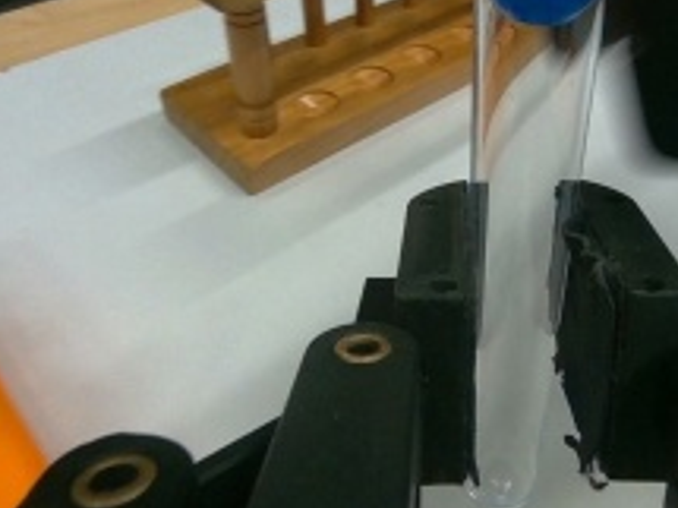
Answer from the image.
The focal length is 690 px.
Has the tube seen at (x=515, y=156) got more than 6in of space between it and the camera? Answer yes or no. No
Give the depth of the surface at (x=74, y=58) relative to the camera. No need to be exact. 0.35m
